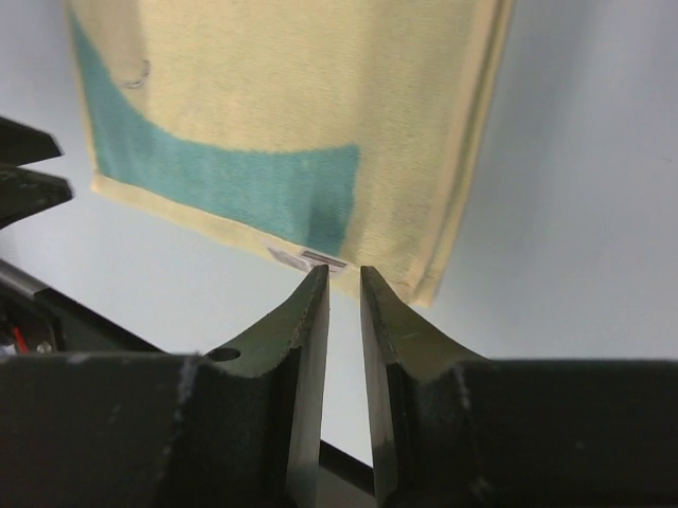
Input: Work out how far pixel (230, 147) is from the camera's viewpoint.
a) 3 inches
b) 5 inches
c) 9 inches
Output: c) 9 inches
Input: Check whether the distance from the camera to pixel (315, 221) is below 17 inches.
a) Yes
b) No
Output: a) Yes
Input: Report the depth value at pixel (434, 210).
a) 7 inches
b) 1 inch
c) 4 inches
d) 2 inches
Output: a) 7 inches
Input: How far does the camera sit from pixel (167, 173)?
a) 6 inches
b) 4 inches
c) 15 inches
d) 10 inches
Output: d) 10 inches
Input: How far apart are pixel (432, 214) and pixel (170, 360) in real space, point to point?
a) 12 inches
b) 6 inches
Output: b) 6 inches
